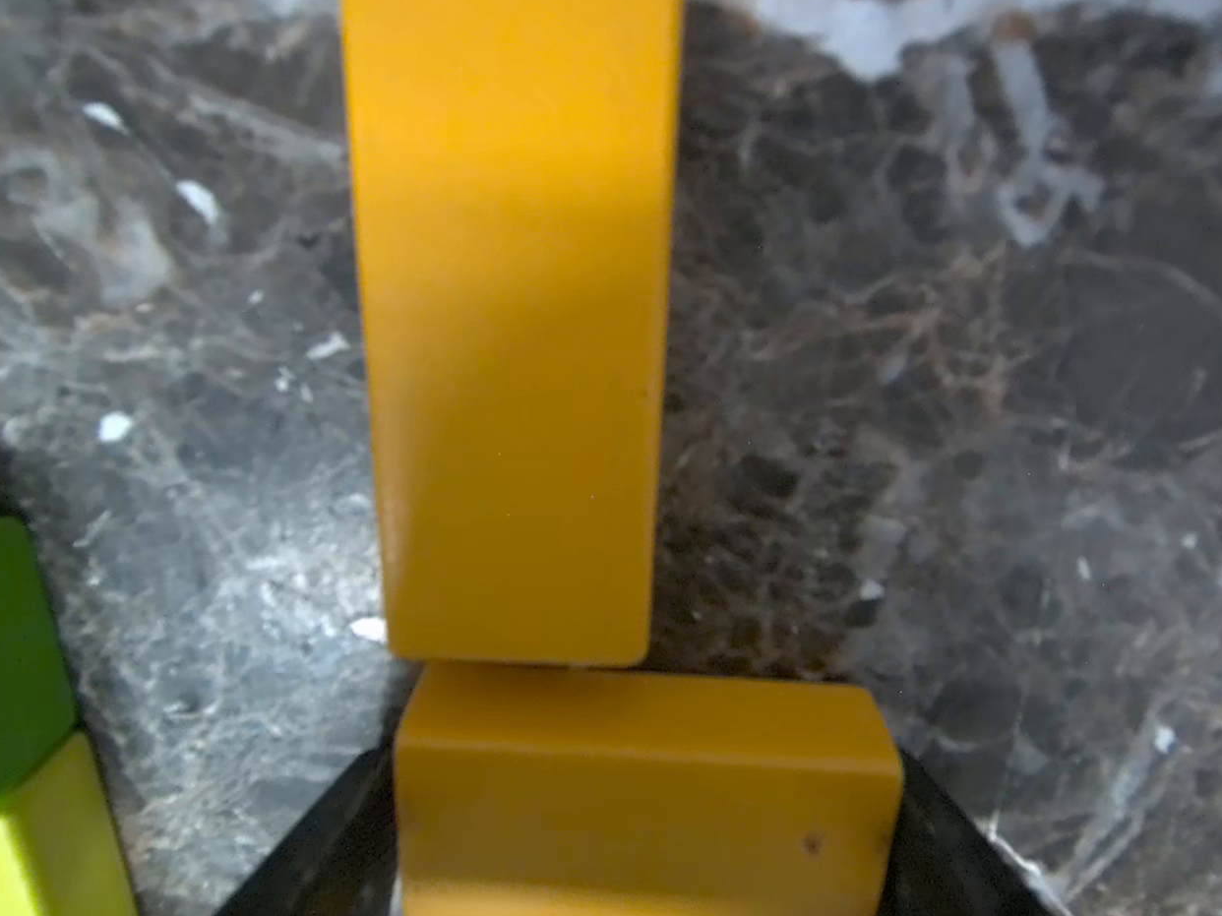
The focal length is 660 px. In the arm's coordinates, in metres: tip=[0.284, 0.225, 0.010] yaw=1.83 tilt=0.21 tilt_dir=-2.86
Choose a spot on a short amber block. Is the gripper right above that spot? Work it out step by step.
Short amber block: at (642, 853)
Where the gripper would land: (630, 768)
Error right in the picture ≈ 0.002 m
Error up in the picture ≈ 0.004 m
Picture right, in the arm's axes = (cos(yaw), sin(yaw)) = (cos(1.83), sin(1.83)) = (-0.256, 0.967)
Picture up, in the arm's axes = (-sin(yaw), cos(yaw)) = (-0.967, -0.256)
Move = error right * picture right + error up * picture up = 0.002 * (-0.256, 0.967) + 0.004 * (-0.967, -0.256) = (-0.004, 0.001) m
New position = tip + move = (0.284, 0.225) + (-0.004, 0.001) = (0.280, 0.226) m
Distance to move = sqrt((-0.004)^2 + 0.001^2) = 0.004 m
Lined up (within 0.02 m)? 0.004 < 0.02, so yes
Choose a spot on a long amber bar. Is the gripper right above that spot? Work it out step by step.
Long amber bar: at (508, 251)
Where the gripper would land: (630, 768)
Error right in the picture ≈ -0.012 m
Error up in the picture ≈ 0.069 m
Picture right, in the arm's axes = (cos(yaw), sin(yaw)) = (cos(1.83), sin(1.83)) = (-0.256, 0.967)
Picture up, in the arm's axes = (-sin(yaw), cos(yaw)) = (-0.967, -0.256)
Move = error right * picture right + error up * picture up = -0.012 * (-0.256, 0.967) + 0.069 * (-0.967, -0.256) = (-0.064, -0.029) m
New position = tip + move = (0.284, 0.225) + (-0.064, -0.029) = (0.220, 0.196) m
Distance to move = sqrt((-0.064)^2 + (-0.029)^2) = 0.070 m
Lined up (within 0.02 m)? 0.070 >= 0.02, so no
